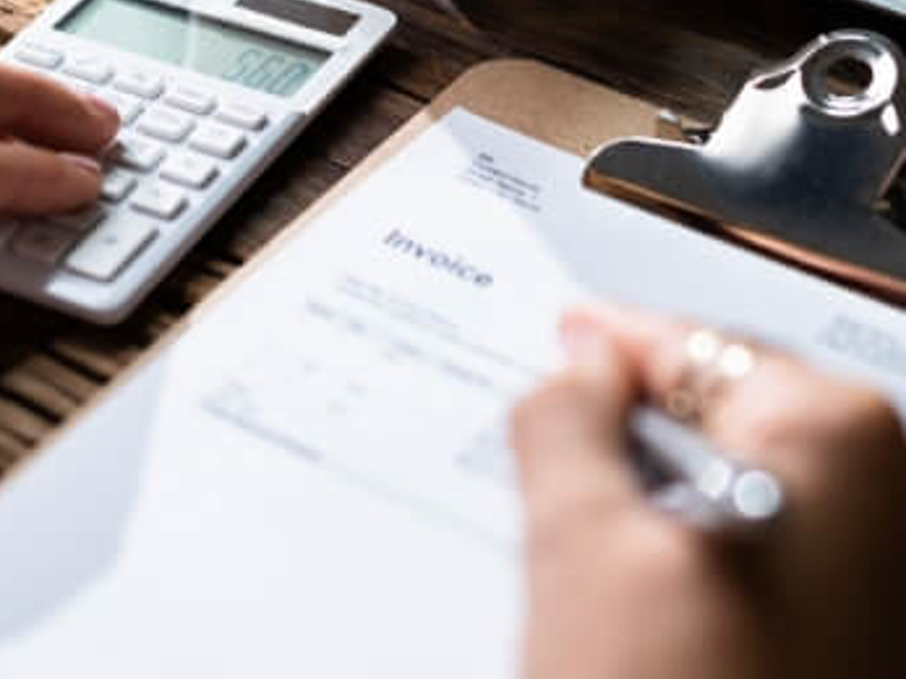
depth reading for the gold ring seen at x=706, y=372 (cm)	64
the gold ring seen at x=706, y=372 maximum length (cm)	2
